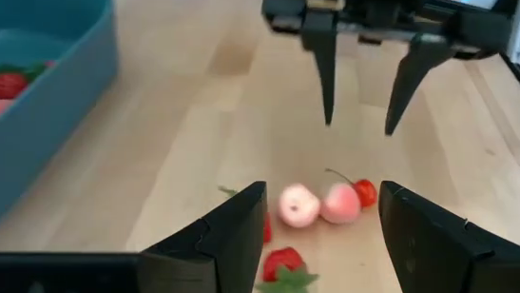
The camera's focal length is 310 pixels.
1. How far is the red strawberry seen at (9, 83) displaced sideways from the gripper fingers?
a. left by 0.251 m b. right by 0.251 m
a. left by 0.251 m
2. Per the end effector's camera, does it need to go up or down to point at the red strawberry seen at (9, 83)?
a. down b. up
b. up
